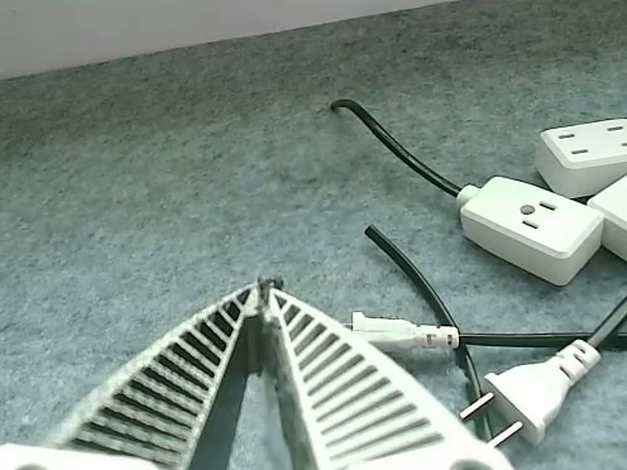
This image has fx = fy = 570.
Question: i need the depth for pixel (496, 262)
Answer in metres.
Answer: 0.246m

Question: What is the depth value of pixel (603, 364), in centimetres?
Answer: 20.6cm

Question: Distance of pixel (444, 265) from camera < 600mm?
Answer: Yes

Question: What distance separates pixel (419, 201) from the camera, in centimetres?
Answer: 28.0cm

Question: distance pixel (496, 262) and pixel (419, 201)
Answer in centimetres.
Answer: 5.1cm

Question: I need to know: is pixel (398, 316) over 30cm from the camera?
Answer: No

